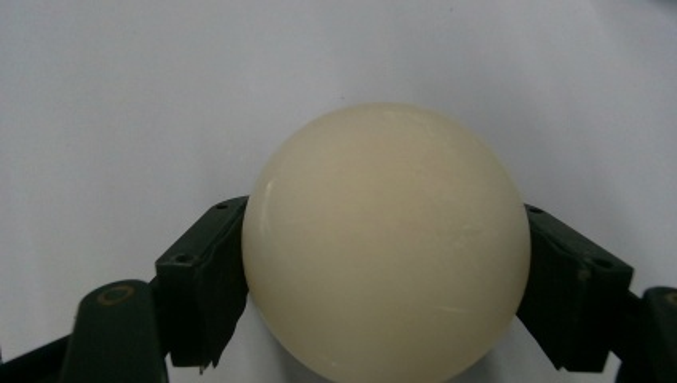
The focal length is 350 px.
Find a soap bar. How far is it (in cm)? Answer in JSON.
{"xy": [387, 227], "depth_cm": 6.9}
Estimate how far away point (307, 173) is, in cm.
7.4
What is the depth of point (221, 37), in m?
0.119
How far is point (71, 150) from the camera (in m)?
0.112
